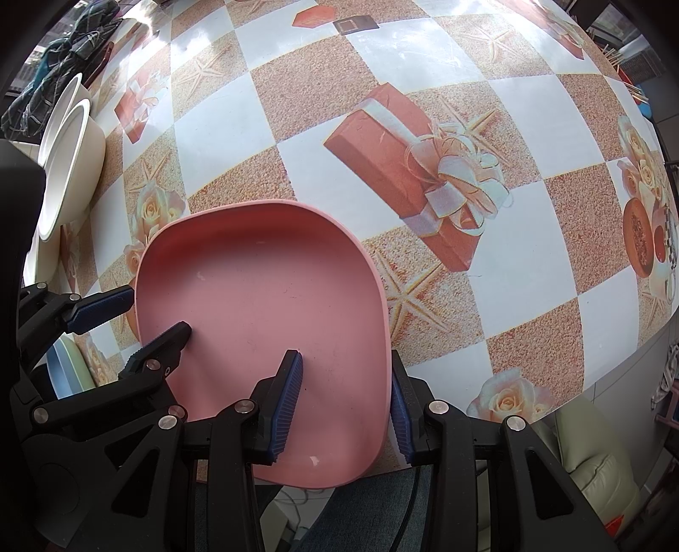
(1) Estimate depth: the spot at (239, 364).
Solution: I'd say 0.129 m.
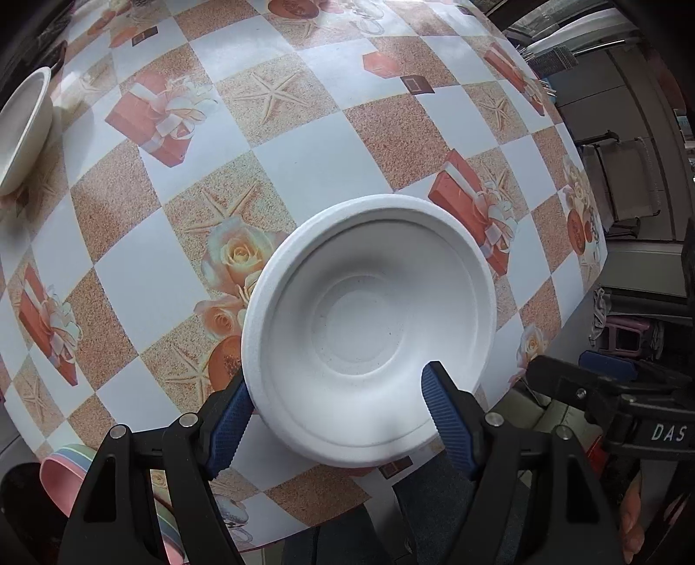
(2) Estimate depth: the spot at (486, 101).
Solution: I'd say 0.166 m.
